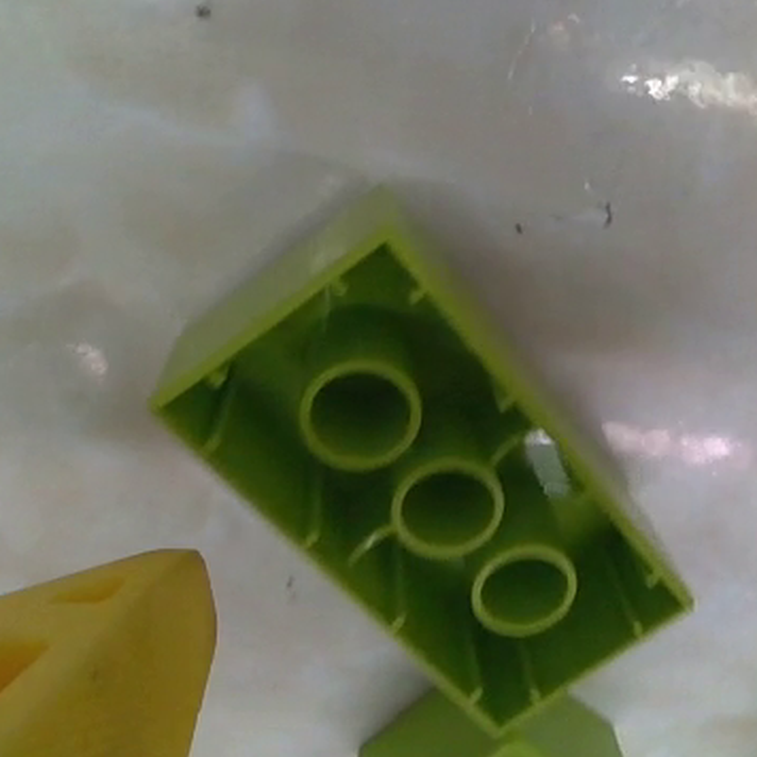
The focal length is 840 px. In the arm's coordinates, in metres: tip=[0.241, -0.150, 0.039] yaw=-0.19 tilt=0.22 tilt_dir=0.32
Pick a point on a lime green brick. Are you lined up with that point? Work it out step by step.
Lime green brick: at (356, 396)
Spot straight below the gripper: (482, 561)
Gap right in the picture ≈ -0.014 m
Gap up in the picture ≈ 0.019 m
Picture right, in the arm's axes = (cos(yaw), sin(yaw)) = (cos(-0.19), sin(-0.19)) = (0.982, -0.189)
Picture up, in the arm's axes = (-sin(yaw), cos(yaw)) = (0.189, 0.982)
Move = gap right · picture right + gap up · picture up = -0.014 · (0.982, -0.189) + 0.019 · (0.189, 0.982) = (-0.010, 0.021) m
Target = tip + move = (0.241, -0.150) + (-0.010, 0.021) = (0.231, -0.129) m
Distance to move = √((-0.010)² + 0.021²) = 0.023 m
Lined up (within 0.02 m)? 0.023 ≥ 0.02, so no
